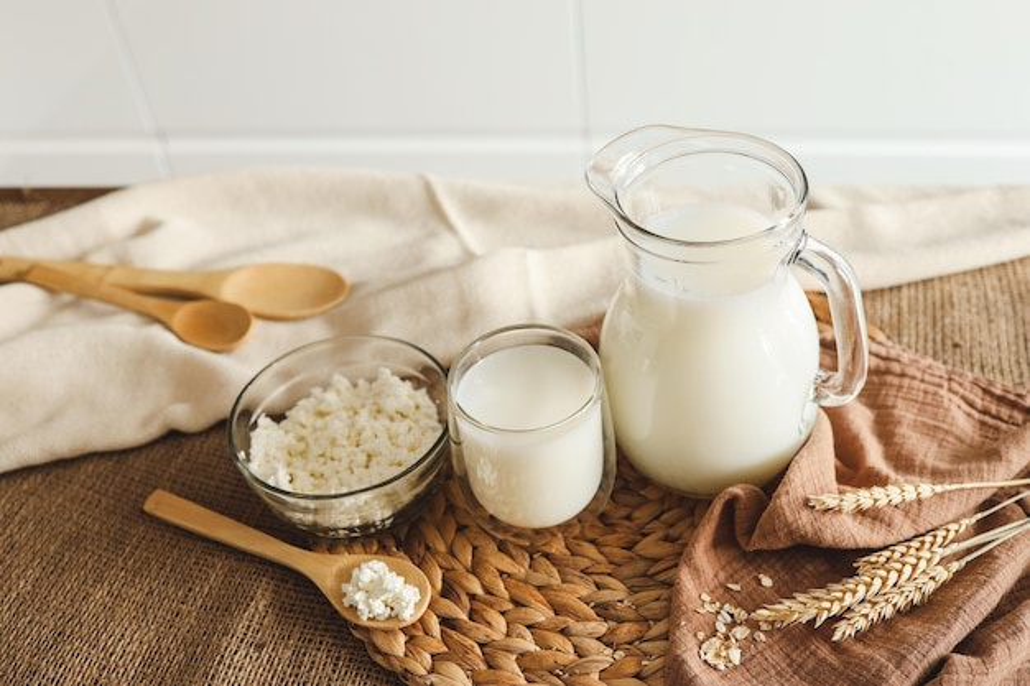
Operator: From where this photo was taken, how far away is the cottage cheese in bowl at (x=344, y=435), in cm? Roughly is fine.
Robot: 104
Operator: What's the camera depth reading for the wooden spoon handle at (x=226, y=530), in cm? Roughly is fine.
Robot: 104
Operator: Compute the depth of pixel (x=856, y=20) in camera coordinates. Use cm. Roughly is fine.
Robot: 129
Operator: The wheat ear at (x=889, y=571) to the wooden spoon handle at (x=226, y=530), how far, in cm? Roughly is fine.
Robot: 38
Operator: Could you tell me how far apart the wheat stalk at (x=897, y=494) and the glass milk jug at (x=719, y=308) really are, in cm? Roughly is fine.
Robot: 14
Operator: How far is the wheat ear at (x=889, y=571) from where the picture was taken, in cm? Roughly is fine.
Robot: 93
